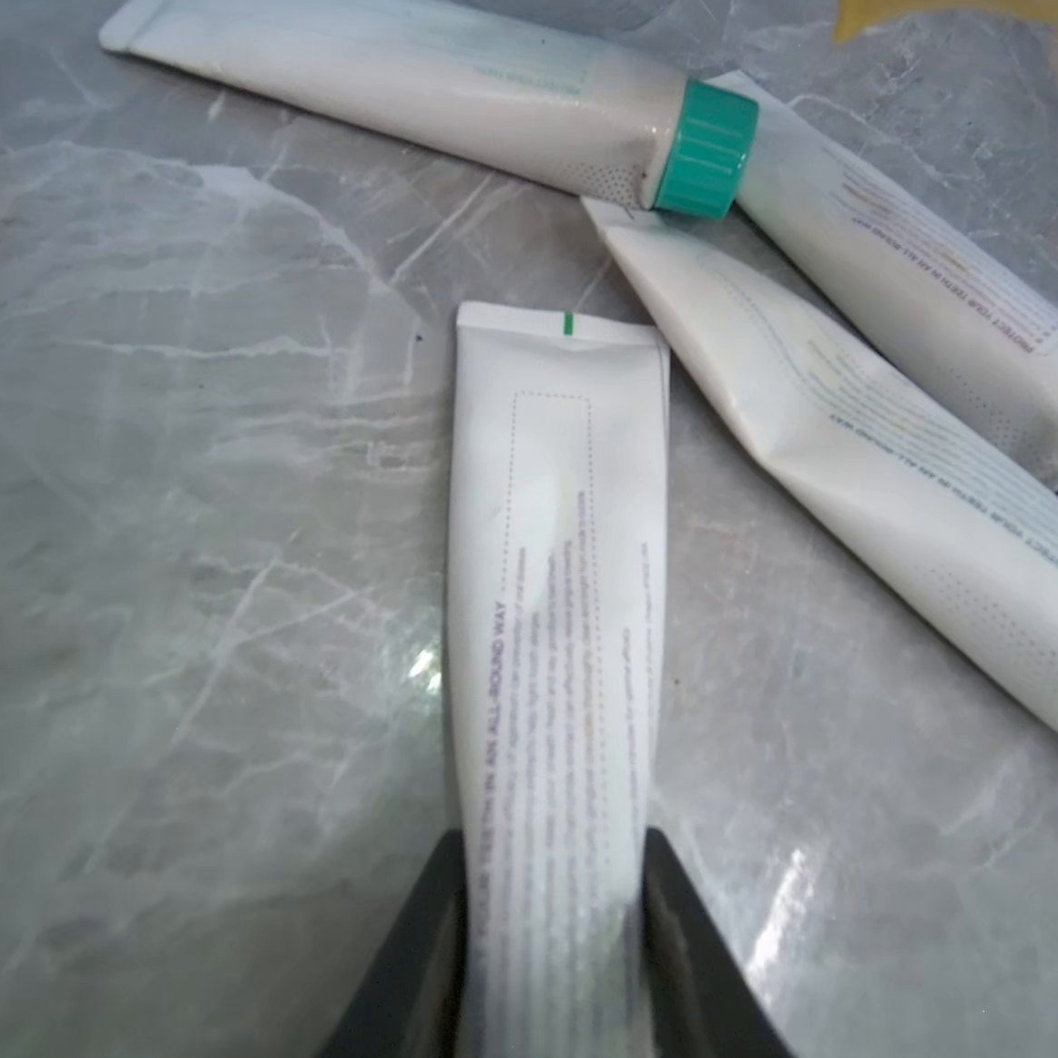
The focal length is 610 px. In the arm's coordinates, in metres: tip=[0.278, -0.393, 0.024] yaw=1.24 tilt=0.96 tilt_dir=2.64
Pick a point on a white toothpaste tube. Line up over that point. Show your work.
White toothpaste tube: pixel (557, 585)
Where the gripper would land: (556, 861)
Gap right in the picture ≈ -0.001 m
Gap up in the picture ≈ 0.040 m
Picture right, in the arm's axes = (cos(yaw), sin(yaw)) = (cos(1.24), sin(1.24)) = (0.325, 0.946)
Picture up, in the arm's axes = (-sin(yaw), cos(yaw)) = (-0.946, 0.325)
Move = gap right × picture right + gap up × picture up = -0.001 × (0.325, 0.946) + 0.040 × (-0.946, 0.325) = (-0.038, 0.012) m
New position = tip + move = (0.278, -0.393) + (-0.038, 0.012) = (0.240, -0.381) m
Distance to move = √((-0.038)² + 0.012²) = 0.040 m
Already lined up (within 0.02 m)? 0.040 ≥ 0.02, so no
